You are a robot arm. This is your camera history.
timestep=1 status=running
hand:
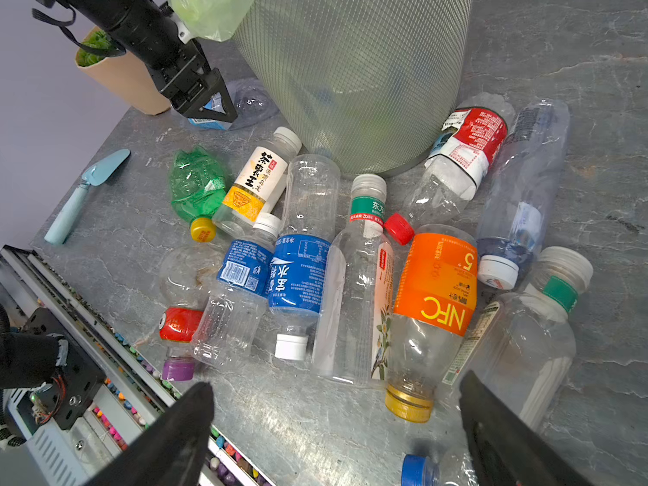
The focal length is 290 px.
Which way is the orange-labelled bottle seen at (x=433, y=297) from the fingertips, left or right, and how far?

8.6 cm to the right, approximately.

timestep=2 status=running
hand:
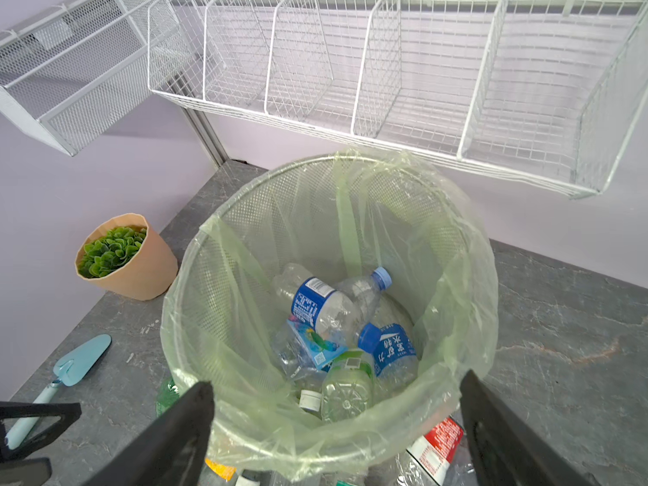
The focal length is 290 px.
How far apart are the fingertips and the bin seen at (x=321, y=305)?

I'd put it at 27.0 cm.

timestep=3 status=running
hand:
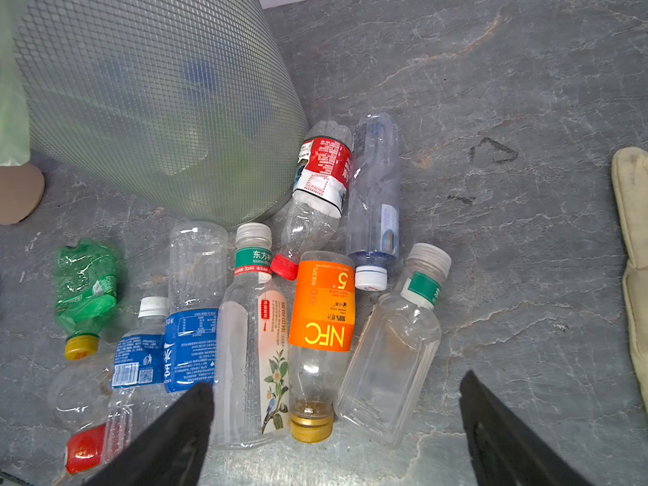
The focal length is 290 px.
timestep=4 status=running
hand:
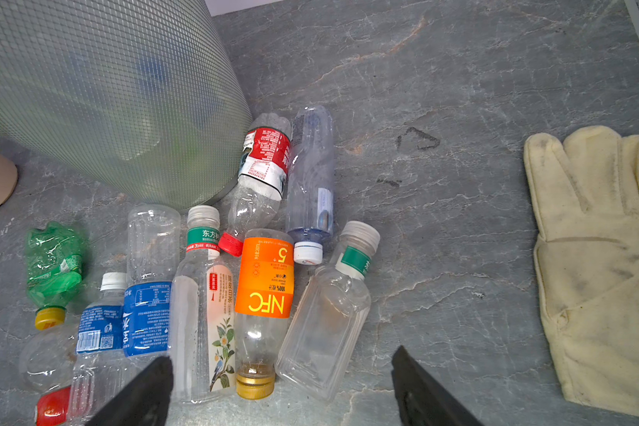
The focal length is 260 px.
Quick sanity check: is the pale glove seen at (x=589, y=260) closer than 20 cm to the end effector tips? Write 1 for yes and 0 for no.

0

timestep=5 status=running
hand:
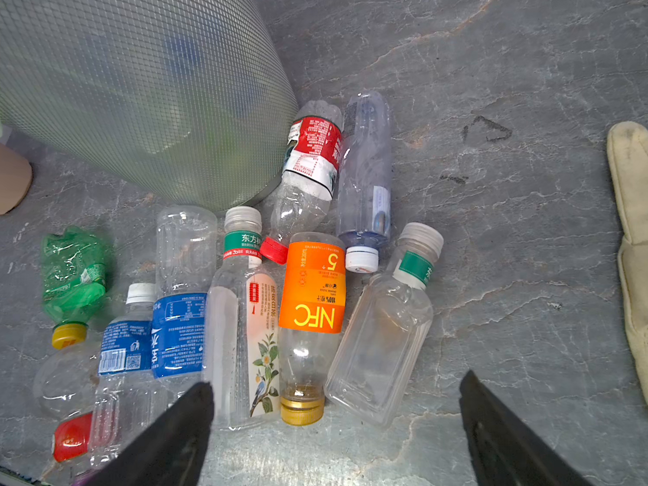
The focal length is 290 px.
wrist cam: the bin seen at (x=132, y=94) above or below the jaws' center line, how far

Roughly 7.6 cm up.

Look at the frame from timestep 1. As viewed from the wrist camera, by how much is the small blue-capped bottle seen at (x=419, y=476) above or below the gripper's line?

Target offset 17.5 cm down.

